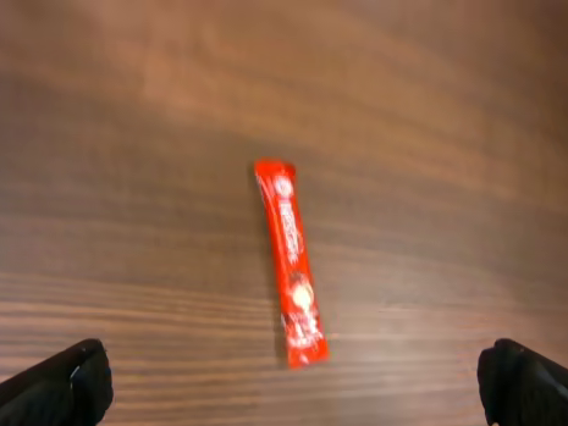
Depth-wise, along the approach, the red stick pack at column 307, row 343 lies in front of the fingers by 15 centimeters.
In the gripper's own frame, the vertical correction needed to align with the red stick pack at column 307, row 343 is 14 centimeters down.
